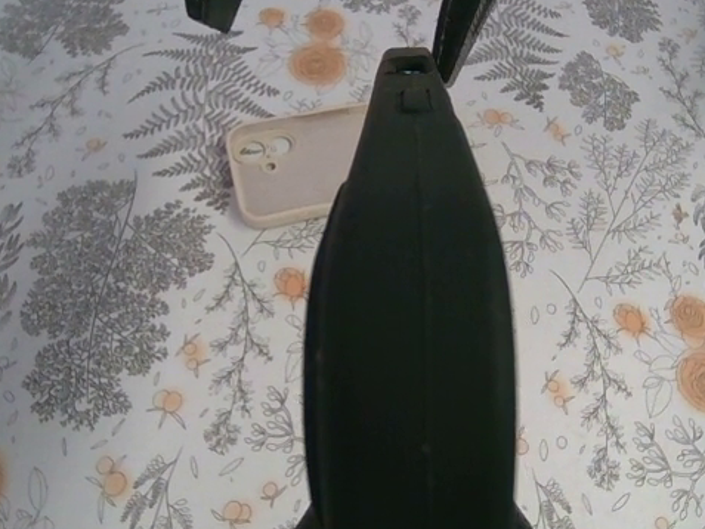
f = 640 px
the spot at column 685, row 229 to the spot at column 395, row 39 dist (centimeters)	24.6
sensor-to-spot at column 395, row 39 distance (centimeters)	47.4
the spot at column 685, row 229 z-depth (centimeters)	40.3
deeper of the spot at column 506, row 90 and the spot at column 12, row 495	spot at column 506, row 90
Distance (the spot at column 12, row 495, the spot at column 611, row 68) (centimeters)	46.8
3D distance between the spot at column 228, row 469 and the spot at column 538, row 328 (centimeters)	18.9
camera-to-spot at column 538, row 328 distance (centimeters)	36.9
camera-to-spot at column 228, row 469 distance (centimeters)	33.1
